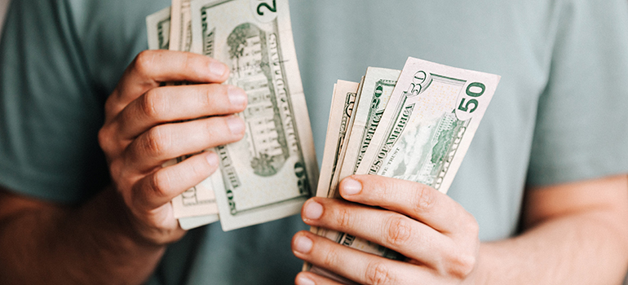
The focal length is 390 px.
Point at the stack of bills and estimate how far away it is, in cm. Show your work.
Pixel: (400, 131)
Endpoints: (304, 266), (474, 71)
Span in the image = sqrt((474 - 304)^2 + (266 - 71)^2) = 259 px
Physical span ≈ 16.2 cm
Depth = focal length * physical span / span in the image = 390 * 16.2 / 259 = 24.4 cm
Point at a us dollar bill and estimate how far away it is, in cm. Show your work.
Pixel: (201, 193)
Endpoints: (156, 14), (200, 225)
Span in the image = sqrt((200 - 156)^2 + (225 - 14)^2) = 216 px
Physical span ≈ 15.4 cm
Depth = focal length * physical span / span in the image = 390 * 15.4 / 216 = 27.8 cm
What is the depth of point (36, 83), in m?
0.335
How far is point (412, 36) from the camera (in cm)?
28.6
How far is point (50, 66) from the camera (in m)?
0.329
